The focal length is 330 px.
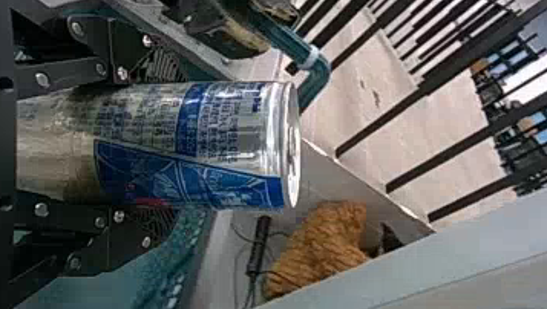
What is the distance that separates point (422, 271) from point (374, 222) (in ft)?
3.955

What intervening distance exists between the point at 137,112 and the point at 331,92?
59.05 inches

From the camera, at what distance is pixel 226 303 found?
4.098 ft

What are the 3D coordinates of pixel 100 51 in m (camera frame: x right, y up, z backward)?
(-0.065, 0.039, -0.127)

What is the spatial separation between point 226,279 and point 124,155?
4.151ft

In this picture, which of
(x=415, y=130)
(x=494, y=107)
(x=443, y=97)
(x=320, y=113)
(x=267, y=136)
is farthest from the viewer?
(x=494, y=107)

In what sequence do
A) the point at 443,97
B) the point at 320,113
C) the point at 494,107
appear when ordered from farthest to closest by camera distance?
the point at 494,107 > the point at 443,97 > the point at 320,113

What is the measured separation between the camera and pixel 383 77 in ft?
7.404

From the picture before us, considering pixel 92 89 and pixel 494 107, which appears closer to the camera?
pixel 92 89

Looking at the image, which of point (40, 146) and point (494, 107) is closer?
point (40, 146)

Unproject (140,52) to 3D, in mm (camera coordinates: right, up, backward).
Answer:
(-58, 45, -148)

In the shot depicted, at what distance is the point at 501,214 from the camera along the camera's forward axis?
0.217m

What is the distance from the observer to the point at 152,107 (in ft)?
0.432

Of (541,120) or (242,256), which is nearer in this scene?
(242,256)

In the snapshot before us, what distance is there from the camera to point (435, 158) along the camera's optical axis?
3.966 feet

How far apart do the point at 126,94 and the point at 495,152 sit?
3.821 meters

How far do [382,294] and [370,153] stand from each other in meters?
1.197

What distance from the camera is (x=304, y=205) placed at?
139.0cm

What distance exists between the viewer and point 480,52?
90.5cm

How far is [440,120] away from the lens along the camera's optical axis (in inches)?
97.04

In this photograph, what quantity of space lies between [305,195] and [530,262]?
3.791 ft

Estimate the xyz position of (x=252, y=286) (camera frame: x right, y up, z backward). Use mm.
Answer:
(-82, -522, -1335)

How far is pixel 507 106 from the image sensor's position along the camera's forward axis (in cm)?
435.0
